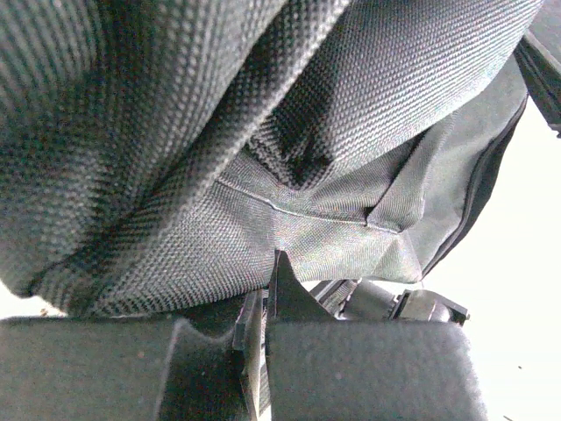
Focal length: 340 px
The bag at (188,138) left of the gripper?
Yes.
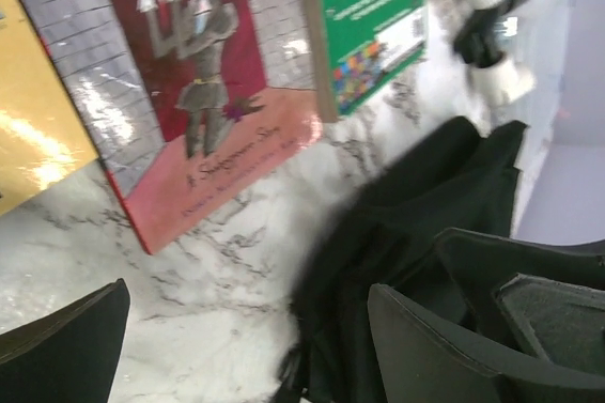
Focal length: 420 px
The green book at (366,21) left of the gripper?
No.
